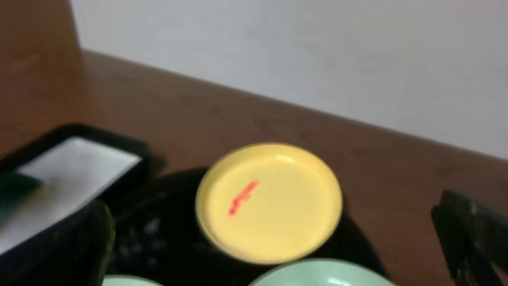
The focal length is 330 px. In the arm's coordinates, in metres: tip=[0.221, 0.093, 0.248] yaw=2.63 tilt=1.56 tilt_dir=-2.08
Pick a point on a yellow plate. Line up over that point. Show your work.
Yellow plate: at (269, 199)
Going straight down, the gripper lands: below the image
Gap right in the image ~ 0.010 m
Gap up in the image ~ 0.267 m
Image right, in the arm's axes = (cos(yaw), sin(yaw)) = (cos(2.63), sin(2.63)) = (-0.872, 0.490)
Image up, in the arm's axes = (-sin(yaw), cos(yaw)) = (-0.490, -0.872)
Move = gap right * image right + gap up * image up = 0.010 * (-0.872, 0.490) + 0.267 * (-0.490, -0.872) = (-0.140, -0.228) m
Target = tip + move = (0.221, 0.093) + (-0.140, -0.228) = (0.081, -0.135) m
Distance to move = sqrt((-0.140)**2 + (-0.228)**2) = 0.268 m
Lined up to begin with (within 0.02 m)? 0.268 >= 0.02, so no
